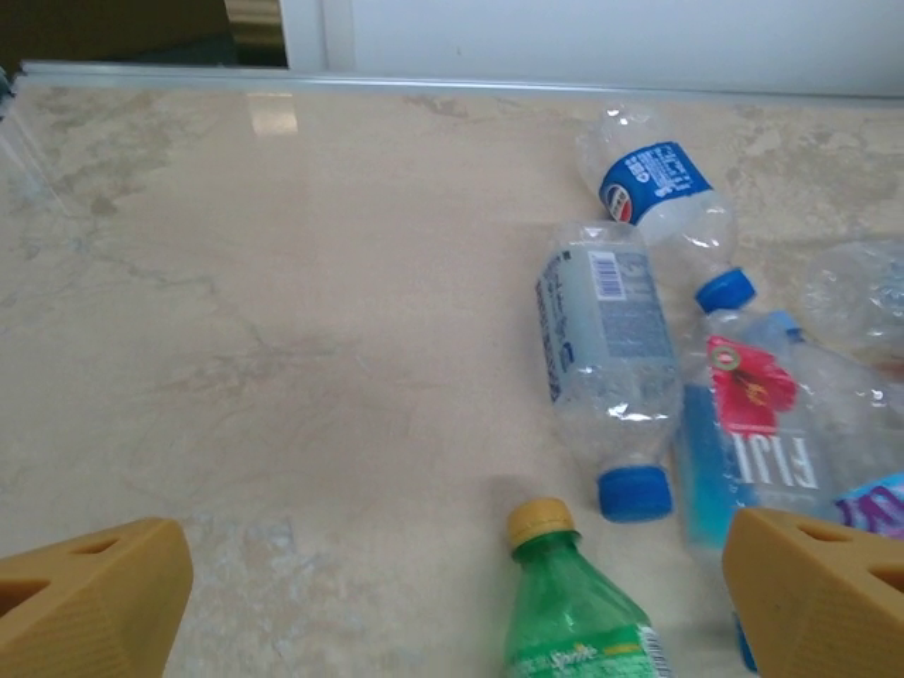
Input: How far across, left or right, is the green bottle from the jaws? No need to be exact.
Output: 5 centimeters to the right to line up with the green bottle.
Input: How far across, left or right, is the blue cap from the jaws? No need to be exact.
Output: 8 centimeters to the right to line up with the blue cap.
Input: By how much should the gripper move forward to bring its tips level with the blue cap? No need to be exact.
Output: Close to 12 centimeters.
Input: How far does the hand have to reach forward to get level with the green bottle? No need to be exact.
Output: Roughly 7 centimeters ahead of the tips.
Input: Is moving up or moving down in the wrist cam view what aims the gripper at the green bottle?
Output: Head down to aim at the green bottle.
